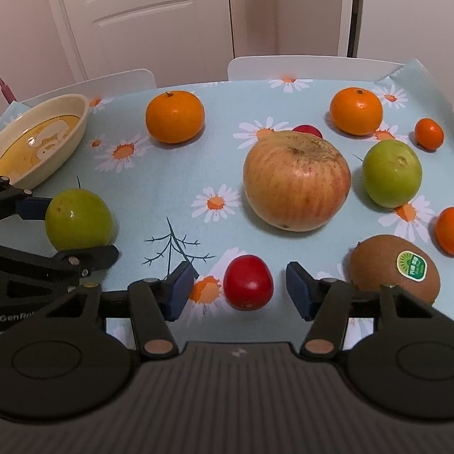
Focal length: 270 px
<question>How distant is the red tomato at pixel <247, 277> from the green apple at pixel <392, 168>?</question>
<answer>5.1 inches</answer>
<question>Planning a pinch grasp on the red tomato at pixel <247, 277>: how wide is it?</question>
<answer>1.1 inches</answer>
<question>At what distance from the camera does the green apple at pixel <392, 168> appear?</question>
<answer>6.9 inches</answer>
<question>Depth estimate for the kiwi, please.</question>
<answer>5.5 inches</answer>
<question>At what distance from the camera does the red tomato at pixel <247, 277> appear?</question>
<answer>5.9 inches</answer>
